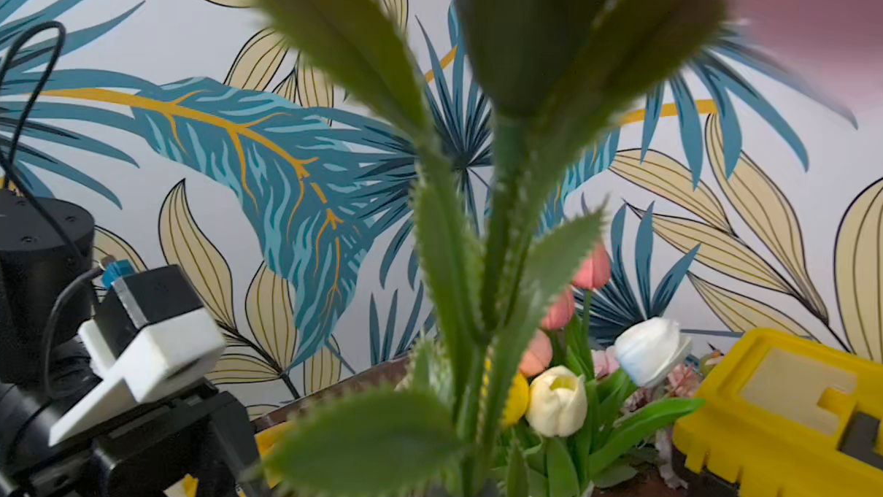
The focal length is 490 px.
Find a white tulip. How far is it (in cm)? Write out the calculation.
Location: (557, 411)
Endpoints: (552, 435), (564, 366)
Size in pixels = √((564 - 552)² + (435 - 366)²) = 70 px
Real size ≈ 3.9 cm
Depth = focal length × real size / size in pixels = 490 × 3.9 / 70 = 27.3 cm
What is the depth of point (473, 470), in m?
0.085
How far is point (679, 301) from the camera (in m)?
0.688
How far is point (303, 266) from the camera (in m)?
0.786
